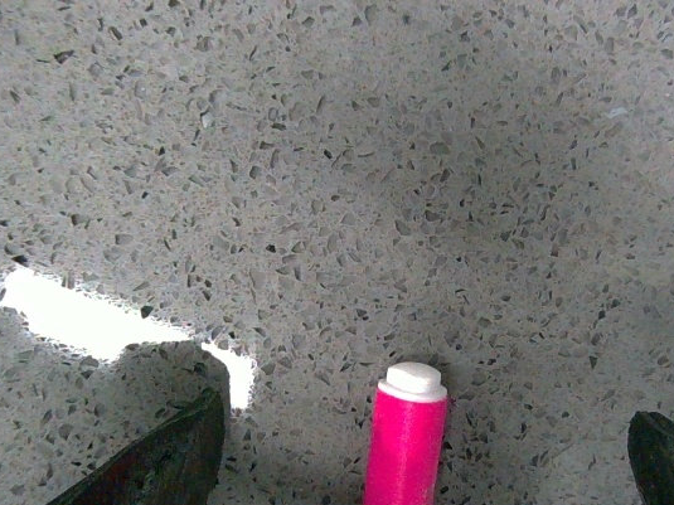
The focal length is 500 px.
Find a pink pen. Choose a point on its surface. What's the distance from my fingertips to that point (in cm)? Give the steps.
Where the fingertips would meet: at (426, 421), depth ≈ 10.0 cm
Pink pen: at (413, 397), depth ≈ 9.8 cm
Forward = object depth - fingertip depth = 9.8 - 10.0 = -0.2 cm
Right of the fingertips ≈ -0.3 cm
Down from the fingertips ≈ -0.5 cm
Distance = sqrt(forward^2 + right^2 + down^2) = sqrt((-0.2)^2 + (-0.3)^2 + (-0.5)^2) = 0.6 cm
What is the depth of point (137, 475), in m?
0.074
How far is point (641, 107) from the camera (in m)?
0.115
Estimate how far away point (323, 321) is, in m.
0.104
